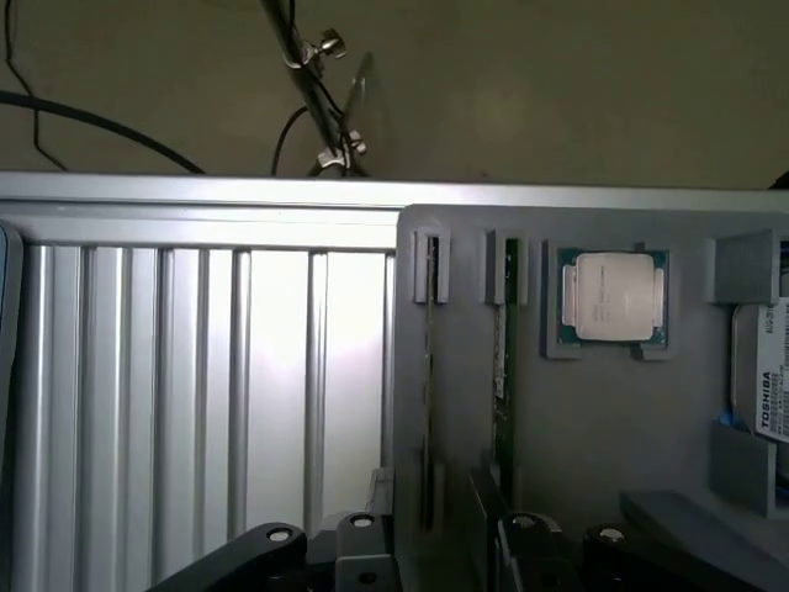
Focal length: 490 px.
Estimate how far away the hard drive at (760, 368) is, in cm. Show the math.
True size ≈ 5.9 cm
Edges: (760, 305), (760, 434)
Apparent size = 434 − 305 = 129 px
Depth = focal length × true size / apparent size = 490 × 5.9 / 129 = 22.4 cm
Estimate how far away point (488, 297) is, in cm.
23.6
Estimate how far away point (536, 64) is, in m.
1.120
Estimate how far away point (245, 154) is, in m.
1.103
